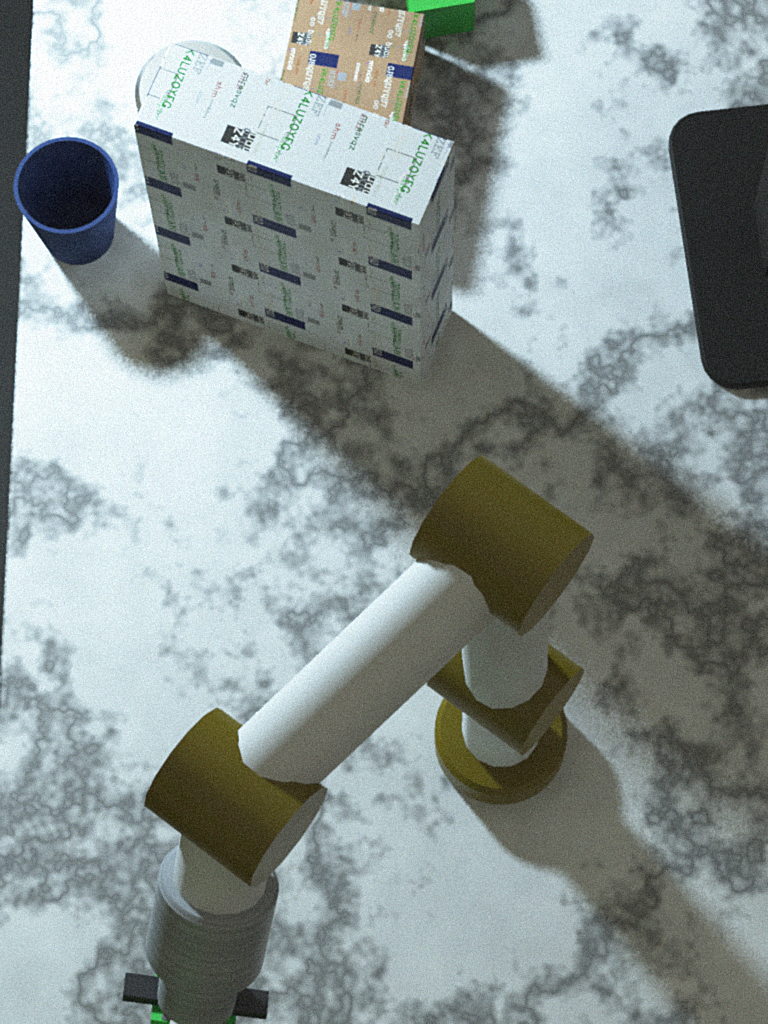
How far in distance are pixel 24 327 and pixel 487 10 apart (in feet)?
1.399

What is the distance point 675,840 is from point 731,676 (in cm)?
12.5

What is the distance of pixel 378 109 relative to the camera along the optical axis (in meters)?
2.345

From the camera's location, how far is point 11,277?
3323 millimetres

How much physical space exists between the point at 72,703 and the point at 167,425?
0.217 m

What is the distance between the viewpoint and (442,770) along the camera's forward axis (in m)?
2.245

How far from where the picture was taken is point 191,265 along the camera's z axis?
2.291 meters

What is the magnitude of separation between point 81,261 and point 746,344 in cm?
49.0

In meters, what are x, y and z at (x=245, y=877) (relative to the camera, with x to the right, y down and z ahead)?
(-0.077, 0.203, 1.790)

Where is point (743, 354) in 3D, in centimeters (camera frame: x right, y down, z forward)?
(26.0, -11.4, 233.4)

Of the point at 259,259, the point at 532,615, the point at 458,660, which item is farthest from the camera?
the point at 259,259

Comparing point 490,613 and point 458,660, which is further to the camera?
point 458,660

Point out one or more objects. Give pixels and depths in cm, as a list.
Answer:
- cup [69,197]: 238.0 cm

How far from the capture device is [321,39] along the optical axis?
236.4 centimetres

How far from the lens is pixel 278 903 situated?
2.221m

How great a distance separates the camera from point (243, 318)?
7.717 feet

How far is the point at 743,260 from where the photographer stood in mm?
2357

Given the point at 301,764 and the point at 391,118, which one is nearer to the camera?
the point at 301,764
